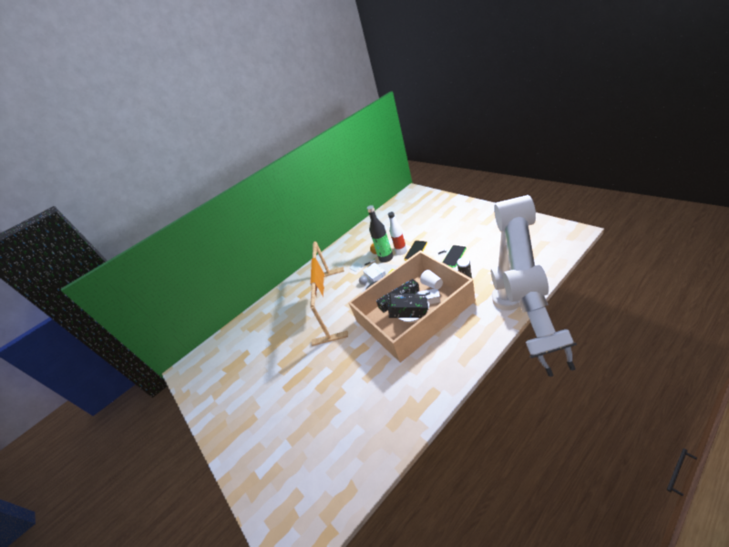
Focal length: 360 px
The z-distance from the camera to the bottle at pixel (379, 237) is 1.69 metres.
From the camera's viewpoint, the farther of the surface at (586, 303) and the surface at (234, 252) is the surface at (586, 303).
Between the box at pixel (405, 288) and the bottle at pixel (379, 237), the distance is 0.33 metres.
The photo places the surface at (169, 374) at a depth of 1.63 metres.
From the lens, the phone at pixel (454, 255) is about 1.67 metres away.
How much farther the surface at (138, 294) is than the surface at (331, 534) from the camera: 0.48 metres.
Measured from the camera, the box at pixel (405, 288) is 1.47 metres away.
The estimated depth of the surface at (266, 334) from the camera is 1.65 metres.
